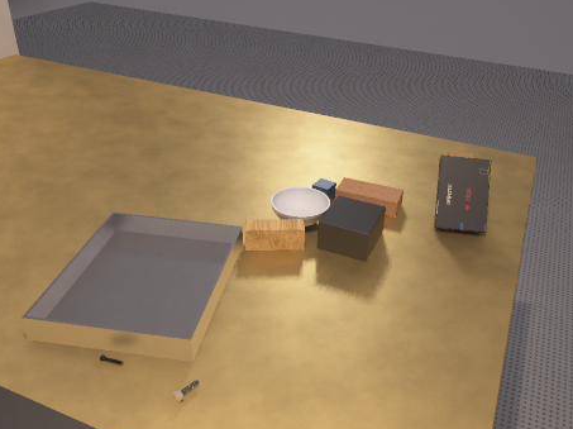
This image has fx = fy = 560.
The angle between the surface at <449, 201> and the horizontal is 53 deg.
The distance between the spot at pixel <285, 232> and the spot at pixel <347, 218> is 9 centimeters.
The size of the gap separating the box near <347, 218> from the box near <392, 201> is 5 centimeters.
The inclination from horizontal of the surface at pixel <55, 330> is 90 deg.
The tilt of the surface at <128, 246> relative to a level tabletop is 0 deg.
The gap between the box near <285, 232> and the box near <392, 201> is 12 centimeters.
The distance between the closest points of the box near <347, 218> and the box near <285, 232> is 2 centimeters.
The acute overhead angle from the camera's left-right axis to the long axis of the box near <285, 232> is 3 deg.
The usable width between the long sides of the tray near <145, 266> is 19 centimeters.
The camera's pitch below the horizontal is 32 deg.
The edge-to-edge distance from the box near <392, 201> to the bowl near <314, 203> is 4 centimeters.
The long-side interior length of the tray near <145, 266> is 23 centimeters.
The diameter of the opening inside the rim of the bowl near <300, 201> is 9 centimeters.
